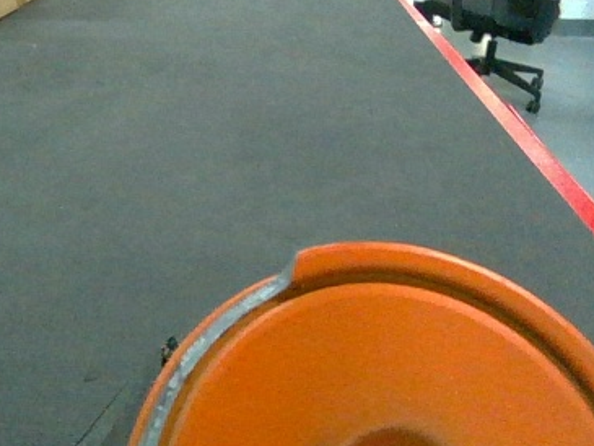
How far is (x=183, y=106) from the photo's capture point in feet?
2.688

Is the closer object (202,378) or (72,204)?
(202,378)

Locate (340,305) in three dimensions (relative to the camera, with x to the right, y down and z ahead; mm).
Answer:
(4, 9, 69)

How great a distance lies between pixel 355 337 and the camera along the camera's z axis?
0.228ft

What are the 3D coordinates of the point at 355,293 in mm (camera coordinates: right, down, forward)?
(6, 7, 69)

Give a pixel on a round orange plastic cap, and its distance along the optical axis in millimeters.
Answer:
(406, 443), 70 millimeters

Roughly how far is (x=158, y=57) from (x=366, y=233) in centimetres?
55.7

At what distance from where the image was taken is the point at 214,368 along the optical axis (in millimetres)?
70

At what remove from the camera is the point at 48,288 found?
1.554 feet

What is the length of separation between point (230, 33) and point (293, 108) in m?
0.346

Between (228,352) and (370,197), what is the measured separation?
571 mm

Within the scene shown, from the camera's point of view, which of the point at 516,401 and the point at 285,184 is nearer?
the point at 516,401

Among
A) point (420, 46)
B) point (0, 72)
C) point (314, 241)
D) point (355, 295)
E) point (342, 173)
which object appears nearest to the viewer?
point (355, 295)

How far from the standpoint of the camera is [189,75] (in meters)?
0.920

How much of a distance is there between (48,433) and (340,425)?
339 mm

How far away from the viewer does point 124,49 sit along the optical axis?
101.1cm

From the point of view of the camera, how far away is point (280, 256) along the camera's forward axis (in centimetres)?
53.5

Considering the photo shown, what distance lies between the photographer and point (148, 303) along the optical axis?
46.7 centimetres
